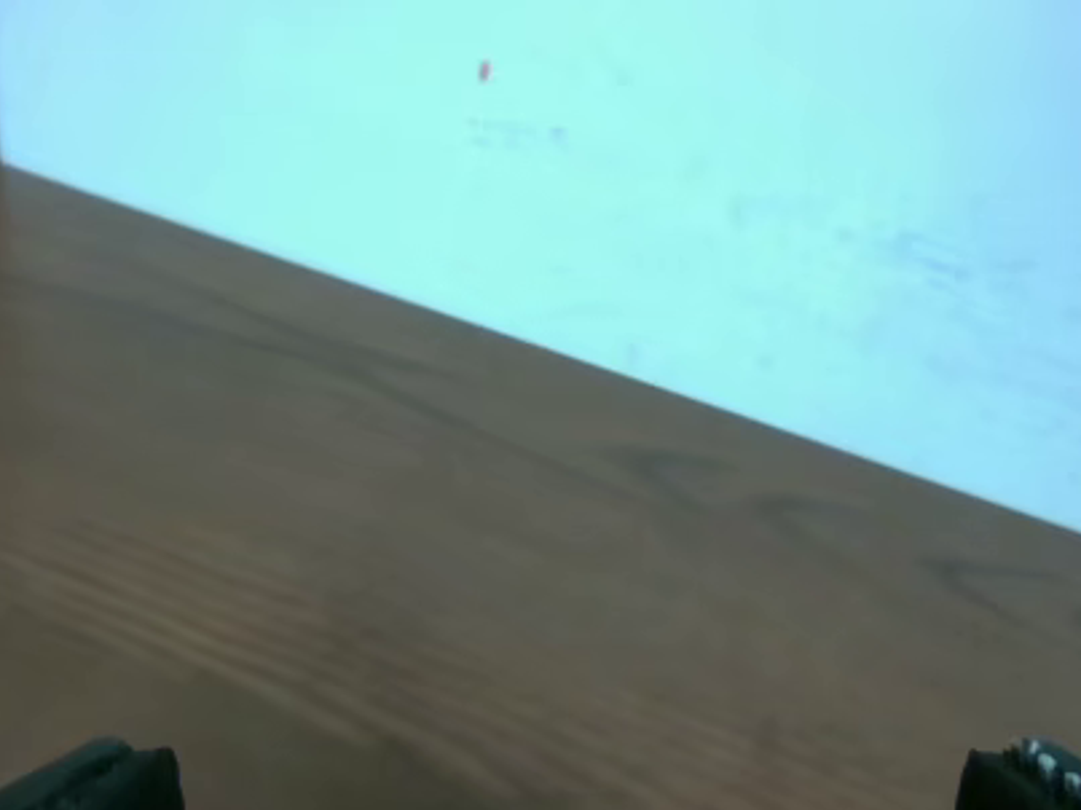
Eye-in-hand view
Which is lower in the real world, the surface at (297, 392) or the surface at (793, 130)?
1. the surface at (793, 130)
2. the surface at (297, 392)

2. the surface at (297, 392)

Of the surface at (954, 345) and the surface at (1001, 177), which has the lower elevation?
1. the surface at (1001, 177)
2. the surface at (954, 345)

2. the surface at (954, 345)

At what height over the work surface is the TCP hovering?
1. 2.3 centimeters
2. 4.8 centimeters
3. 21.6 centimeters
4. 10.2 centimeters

3. 21.6 centimeters

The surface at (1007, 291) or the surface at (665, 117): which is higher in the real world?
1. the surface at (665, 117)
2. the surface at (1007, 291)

1. the surface at (665, 117)

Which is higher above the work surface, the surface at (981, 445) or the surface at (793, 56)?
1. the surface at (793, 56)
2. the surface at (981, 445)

1. the surface at (793, 56)

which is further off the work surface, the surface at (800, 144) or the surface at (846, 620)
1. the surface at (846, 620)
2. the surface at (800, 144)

2. the surface at (800, 144)

